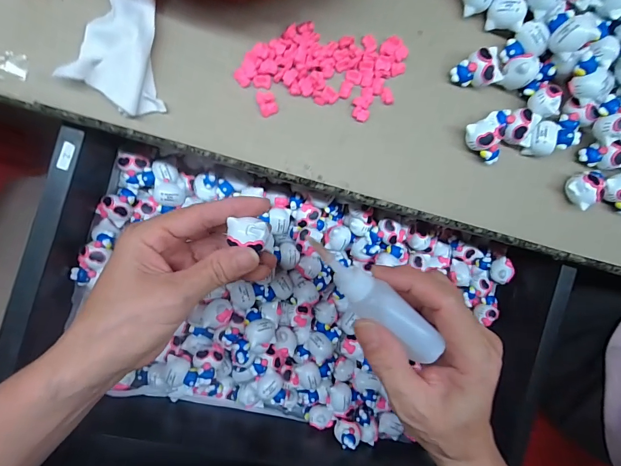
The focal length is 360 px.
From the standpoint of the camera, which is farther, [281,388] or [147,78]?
[281,388]

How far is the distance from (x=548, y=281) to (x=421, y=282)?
0.237 m

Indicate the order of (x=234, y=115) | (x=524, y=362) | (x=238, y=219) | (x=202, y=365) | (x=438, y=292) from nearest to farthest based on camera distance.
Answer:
(x=438, y=292)
(x=238, y=219)
(x=234, y=115)
(x=202, y=365)
(x=524, y=362)

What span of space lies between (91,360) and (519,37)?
1.165ft

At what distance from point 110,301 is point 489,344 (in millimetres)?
202

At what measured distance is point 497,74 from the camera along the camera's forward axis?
26.5cm

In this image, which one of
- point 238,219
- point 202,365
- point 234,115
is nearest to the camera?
point 238,219

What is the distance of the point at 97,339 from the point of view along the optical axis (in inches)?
7.38

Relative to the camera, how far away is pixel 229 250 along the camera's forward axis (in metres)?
0.218

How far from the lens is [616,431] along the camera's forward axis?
423 millimetres

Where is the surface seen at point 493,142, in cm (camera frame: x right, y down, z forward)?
(13.3, -6.6, 26.1)

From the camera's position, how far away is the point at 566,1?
26.4cm

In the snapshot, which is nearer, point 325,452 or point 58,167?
point 58,167

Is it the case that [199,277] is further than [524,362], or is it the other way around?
[524,362]

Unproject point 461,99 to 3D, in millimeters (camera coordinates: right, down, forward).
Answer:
(116, -102, 276)

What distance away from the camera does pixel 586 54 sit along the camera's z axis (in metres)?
0.257

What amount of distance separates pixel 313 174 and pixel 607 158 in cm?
23.2

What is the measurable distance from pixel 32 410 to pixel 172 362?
128 mm

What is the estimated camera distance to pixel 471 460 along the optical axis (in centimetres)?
21.1

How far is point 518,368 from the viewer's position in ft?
1.151

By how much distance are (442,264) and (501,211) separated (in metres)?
0.090

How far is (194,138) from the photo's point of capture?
247 millimetres

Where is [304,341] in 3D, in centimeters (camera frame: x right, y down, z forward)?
(-0.6, 10.2, 34.0)
